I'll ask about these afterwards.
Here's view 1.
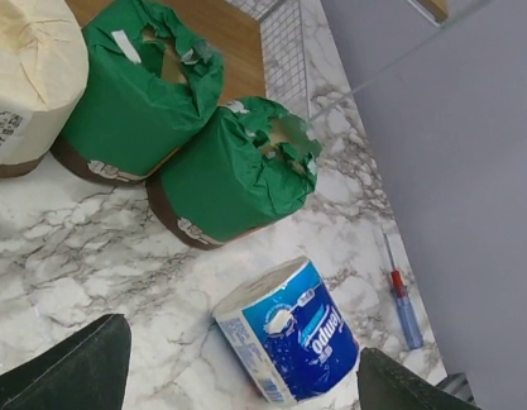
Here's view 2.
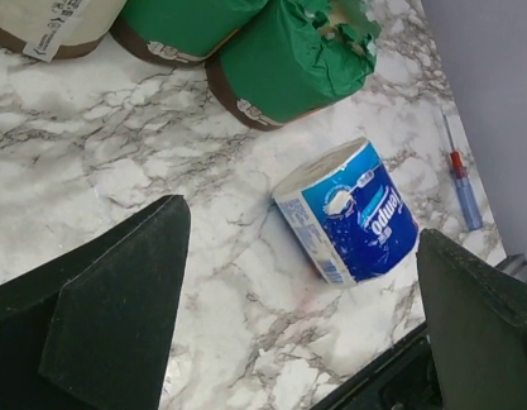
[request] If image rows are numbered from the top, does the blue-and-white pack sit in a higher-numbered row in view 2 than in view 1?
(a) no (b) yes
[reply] a
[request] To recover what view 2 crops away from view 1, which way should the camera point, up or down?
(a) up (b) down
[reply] a
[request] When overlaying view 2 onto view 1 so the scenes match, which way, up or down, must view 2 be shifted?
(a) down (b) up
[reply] a
